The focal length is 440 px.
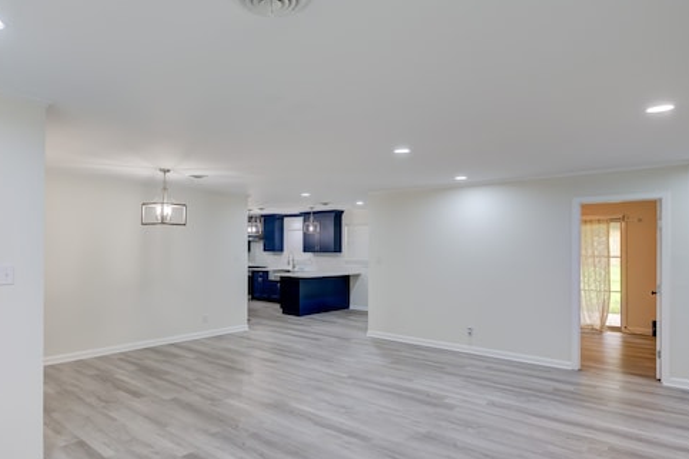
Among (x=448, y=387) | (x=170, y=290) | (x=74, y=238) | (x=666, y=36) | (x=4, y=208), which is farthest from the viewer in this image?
(x=170, y=290)

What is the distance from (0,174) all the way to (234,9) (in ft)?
6.28

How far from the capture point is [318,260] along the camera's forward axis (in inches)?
460

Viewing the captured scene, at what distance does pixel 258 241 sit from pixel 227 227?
5617 millimetres

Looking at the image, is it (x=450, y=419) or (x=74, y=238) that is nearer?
(x=450, y=419)

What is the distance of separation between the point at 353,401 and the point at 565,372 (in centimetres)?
282

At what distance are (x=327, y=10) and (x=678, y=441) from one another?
4061 millimetres

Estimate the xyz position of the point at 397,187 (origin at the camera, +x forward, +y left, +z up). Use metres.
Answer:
(6.91, -0.80, 0.64)

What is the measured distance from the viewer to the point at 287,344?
6.78 metres

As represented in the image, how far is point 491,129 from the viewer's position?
3.58m

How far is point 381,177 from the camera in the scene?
5931 millimetres

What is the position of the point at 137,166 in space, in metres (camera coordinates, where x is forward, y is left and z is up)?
(5.03, 2.39, 0.73)

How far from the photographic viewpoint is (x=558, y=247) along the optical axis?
5.73 metres

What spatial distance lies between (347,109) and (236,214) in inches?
198

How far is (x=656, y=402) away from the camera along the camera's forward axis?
4.46 m

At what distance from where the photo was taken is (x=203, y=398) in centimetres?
427

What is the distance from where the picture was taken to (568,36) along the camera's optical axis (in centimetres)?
206

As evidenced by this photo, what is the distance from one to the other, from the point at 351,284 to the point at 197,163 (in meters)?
6.65

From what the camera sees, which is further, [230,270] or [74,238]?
[230,270]

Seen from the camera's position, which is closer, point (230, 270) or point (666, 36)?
point (666, 36)

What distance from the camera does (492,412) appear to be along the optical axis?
4078 mm

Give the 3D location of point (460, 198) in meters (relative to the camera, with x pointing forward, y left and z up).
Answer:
(6.58, -1.67, 0.44)

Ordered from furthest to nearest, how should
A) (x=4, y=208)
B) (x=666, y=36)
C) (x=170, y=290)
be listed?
(x=170, y=290), (x=4, y=208), (x=666, y=36)
